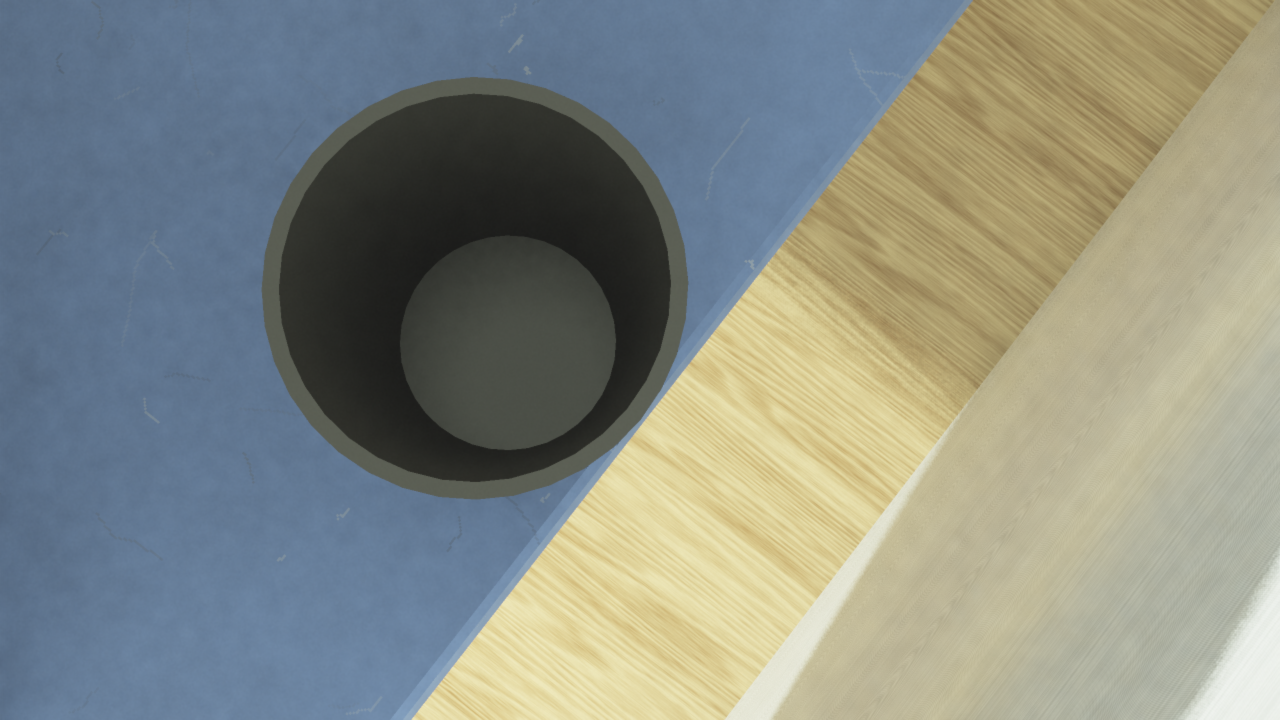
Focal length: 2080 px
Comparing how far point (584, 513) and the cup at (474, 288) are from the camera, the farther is point (584, 513).
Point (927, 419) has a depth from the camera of 104.7 centimetres.
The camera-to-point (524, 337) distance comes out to 44.1 centimetres.
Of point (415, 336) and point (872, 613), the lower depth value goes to point (415, 336).
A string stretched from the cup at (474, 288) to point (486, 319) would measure 0.7 centimetres.
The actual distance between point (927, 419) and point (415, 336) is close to 63.7 centimetres.
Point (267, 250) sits 36.2 centimetres from the camera.
